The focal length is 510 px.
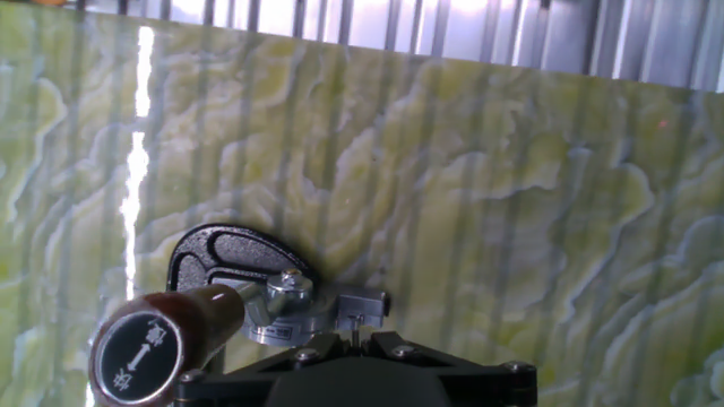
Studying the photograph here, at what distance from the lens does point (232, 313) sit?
9.61 inches

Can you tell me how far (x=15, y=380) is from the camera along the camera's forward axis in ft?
1.648

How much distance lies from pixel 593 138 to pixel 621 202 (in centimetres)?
5.8

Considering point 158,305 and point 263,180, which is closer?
point 158,305

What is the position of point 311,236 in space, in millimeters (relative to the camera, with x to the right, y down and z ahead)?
(-48, 34, 452)

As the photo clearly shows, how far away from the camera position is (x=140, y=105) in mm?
459

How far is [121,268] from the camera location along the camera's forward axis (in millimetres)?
477

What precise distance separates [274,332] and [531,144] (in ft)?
0.830

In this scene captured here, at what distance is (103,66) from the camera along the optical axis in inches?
18.08

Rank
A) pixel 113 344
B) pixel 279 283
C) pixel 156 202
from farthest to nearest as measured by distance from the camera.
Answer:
pixel 156 202 > pixel 279 283 > pixel 113 344

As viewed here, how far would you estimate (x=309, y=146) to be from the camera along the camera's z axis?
445mm

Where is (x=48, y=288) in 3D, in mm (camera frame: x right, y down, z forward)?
(-301, 86, 488)

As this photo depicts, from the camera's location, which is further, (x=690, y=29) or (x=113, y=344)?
(x=690, y=29)

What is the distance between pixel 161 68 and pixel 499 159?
1.000 feet

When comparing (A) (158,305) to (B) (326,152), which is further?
(B) (326,152)

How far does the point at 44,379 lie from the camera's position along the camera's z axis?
49.8 centimetres

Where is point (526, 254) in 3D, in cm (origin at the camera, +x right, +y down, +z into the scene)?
(13.6, 4.8, 43.2)

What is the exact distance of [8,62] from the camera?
1.540 ft

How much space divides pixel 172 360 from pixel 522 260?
317 millimetres

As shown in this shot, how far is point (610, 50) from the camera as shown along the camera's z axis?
411 mm

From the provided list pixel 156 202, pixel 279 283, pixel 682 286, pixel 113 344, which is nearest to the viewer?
pixel 113 344

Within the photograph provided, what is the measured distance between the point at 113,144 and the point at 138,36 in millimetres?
98

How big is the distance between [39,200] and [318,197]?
265 millimetres
